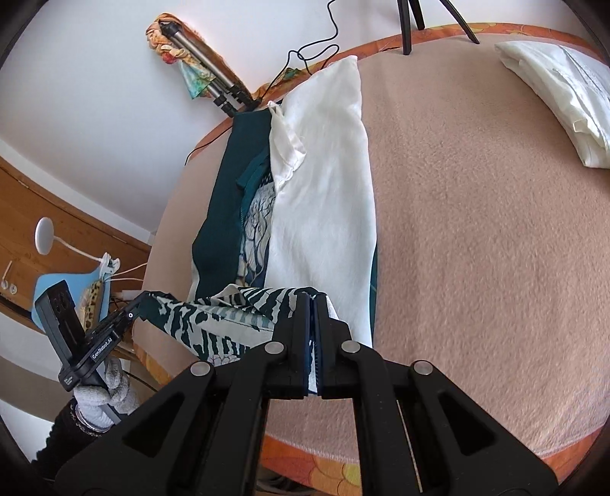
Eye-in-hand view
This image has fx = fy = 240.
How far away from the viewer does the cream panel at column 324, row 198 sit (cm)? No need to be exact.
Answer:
About 22 cm
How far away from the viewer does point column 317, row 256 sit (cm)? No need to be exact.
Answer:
About 19 cm
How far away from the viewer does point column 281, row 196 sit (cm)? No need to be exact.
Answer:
About 25 cm
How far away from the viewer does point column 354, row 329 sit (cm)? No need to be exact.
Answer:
About 15 cm
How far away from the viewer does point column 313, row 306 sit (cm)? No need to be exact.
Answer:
About 11 cm
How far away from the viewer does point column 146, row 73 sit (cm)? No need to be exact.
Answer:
About 39 cm
